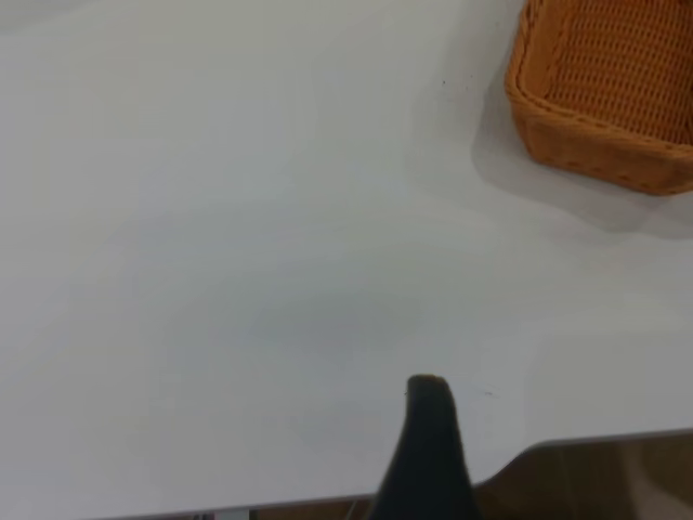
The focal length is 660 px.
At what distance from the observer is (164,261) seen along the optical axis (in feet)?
1.743

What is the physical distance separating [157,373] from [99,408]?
0.151 feet

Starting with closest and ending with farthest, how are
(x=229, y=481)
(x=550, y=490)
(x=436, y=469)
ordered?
1. (x=436, y=469)
2. (x=229, y=481)
3. (x=550, y=490)

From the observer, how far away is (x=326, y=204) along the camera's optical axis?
558mm

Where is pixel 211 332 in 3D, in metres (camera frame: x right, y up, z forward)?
(-0.108, -0.049, 0.505)

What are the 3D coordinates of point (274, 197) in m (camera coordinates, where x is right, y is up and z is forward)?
(-0.067, 0.059, 0.560)

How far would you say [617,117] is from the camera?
0.570 metres

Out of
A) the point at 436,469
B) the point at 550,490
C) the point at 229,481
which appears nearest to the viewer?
the point at 436,469

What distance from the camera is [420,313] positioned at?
1.686 feet

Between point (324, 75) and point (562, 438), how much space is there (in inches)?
14.87

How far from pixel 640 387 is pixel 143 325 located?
0.372 m

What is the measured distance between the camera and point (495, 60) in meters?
0.630

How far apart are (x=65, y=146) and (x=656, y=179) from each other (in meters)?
0.485

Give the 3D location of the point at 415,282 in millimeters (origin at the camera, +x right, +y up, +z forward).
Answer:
(49, -11, 526)

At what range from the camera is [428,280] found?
52.7 cm

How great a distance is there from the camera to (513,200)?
561 mm

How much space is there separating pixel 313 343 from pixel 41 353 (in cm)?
20.1

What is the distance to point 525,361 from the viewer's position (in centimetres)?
49.7

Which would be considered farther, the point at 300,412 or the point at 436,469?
the point at 300,412

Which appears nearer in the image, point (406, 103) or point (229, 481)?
point (229, 481)

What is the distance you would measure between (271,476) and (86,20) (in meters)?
0.471

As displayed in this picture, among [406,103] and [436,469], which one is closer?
[436,469]

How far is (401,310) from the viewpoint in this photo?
1.689 feet
